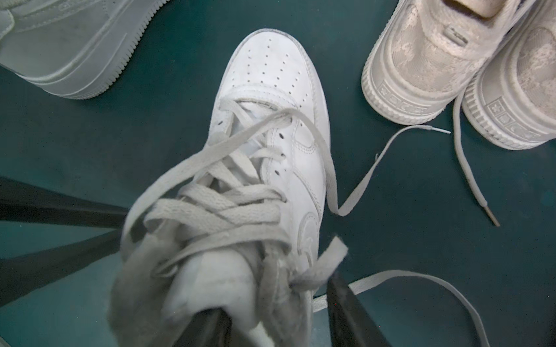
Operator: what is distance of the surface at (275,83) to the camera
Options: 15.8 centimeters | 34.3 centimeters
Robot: 15.8 centimeters
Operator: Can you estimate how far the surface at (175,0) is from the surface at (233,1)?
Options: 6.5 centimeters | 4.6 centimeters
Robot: 6.5 centimeters
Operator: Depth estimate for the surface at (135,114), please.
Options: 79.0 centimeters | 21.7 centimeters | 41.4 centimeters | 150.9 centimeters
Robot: 21.7 centimeters
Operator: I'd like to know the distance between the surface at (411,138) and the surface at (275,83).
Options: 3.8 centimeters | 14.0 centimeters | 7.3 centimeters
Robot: 14.0 centimeters
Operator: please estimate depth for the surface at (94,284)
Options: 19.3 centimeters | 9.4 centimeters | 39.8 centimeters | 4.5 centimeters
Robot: 19.3 centimeters
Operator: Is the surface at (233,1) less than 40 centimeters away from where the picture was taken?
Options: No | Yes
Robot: Yes
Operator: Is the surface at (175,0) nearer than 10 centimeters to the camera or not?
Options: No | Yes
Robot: No
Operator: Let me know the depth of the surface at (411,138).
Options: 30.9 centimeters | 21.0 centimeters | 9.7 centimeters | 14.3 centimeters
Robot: 21.0 centimeters
